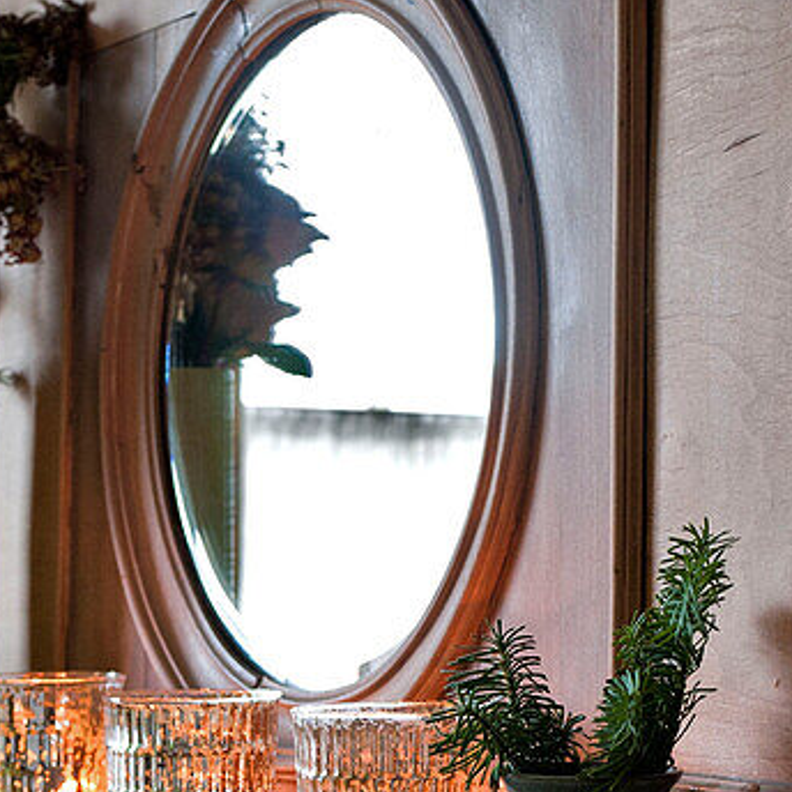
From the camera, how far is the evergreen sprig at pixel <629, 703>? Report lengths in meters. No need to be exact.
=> about 1.39 m
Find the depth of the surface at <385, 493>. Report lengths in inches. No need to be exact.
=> about 66 in
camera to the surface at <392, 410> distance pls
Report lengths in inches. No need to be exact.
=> about 66 in
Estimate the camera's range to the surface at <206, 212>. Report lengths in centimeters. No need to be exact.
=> about 184 cm
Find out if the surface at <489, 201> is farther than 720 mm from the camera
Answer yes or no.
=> yes
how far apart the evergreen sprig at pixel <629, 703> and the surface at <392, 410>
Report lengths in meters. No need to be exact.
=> about 0.32 m
